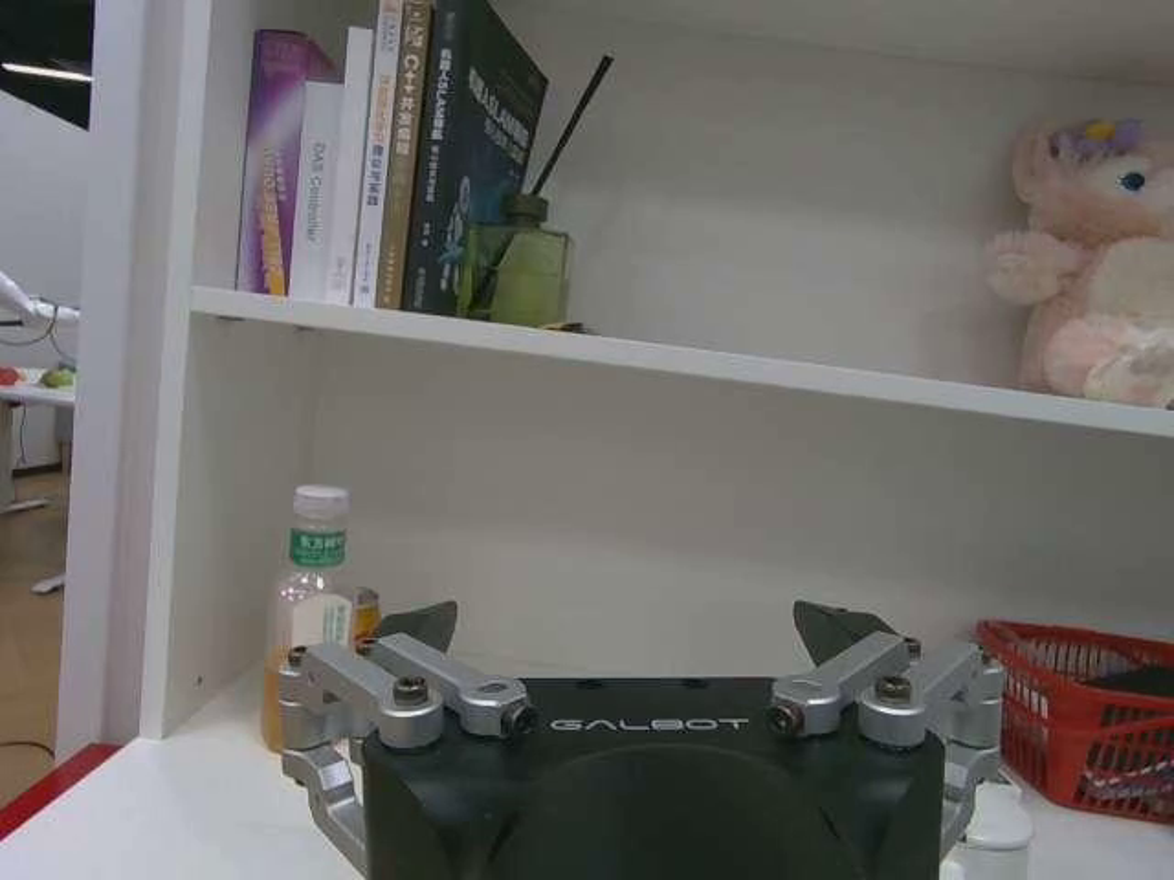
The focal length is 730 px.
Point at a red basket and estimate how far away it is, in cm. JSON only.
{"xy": [1094, 747], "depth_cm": 60.5}
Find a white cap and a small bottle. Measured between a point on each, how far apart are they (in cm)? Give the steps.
White cap: pixel (316, 503), depth ≈ 54.7 cm
Small bottle: pixel (312, 609), depth ≈ 54.4 cm
Gap across the image ≈ 8.0 cm
Depth gap = 54.7 - 54.4 = 0.3 cm
Total distance = sqrt(gap across the image^2 + depth gap^2) = sqrt(8.0^2 + 0.3^2) = 8.0 cm
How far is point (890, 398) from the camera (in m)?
0.509
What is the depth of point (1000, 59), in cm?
69.1
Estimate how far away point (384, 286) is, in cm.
56.3
